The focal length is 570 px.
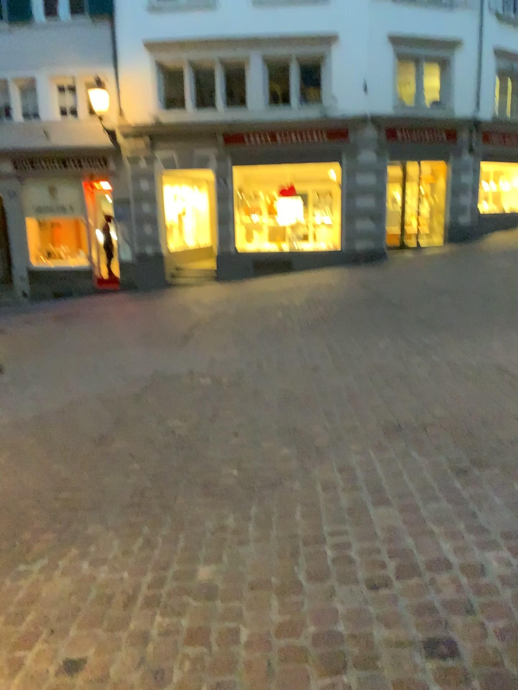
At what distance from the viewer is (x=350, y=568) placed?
210 centimetres

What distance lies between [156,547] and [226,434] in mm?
1316

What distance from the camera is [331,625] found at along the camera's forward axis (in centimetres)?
183

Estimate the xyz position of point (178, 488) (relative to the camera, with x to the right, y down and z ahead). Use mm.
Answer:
(-424, 801, 3039)

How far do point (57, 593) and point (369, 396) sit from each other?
2.49m

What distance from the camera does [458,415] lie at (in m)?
3.47

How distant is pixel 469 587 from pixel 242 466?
1.52 meters

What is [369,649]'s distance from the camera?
67.2 inches

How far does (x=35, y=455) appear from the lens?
12.6 feet

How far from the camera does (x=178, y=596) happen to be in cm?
212

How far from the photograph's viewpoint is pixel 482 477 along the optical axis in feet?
8.66

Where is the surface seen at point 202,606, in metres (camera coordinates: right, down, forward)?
(-0.20, 0.96, 2.03)

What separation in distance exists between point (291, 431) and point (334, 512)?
1108 mm

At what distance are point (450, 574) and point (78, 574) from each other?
1463 millimetres

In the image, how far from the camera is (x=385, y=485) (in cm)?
270

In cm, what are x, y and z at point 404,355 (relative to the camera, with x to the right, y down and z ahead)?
(128, 16, 498)

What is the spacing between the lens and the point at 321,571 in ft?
6.96
